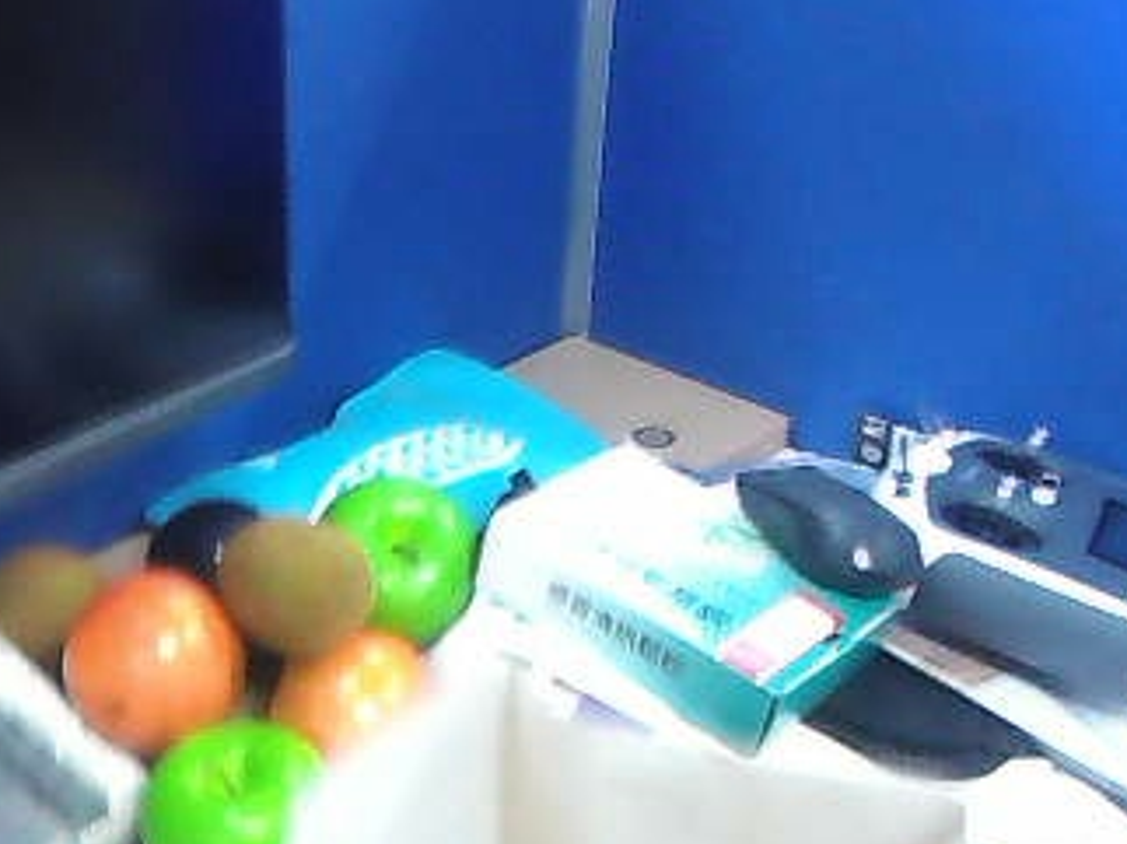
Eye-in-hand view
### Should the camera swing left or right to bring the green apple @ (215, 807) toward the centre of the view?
Left.

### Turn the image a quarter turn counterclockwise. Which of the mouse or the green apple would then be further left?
The mouse.

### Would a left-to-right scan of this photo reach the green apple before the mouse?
Yes.

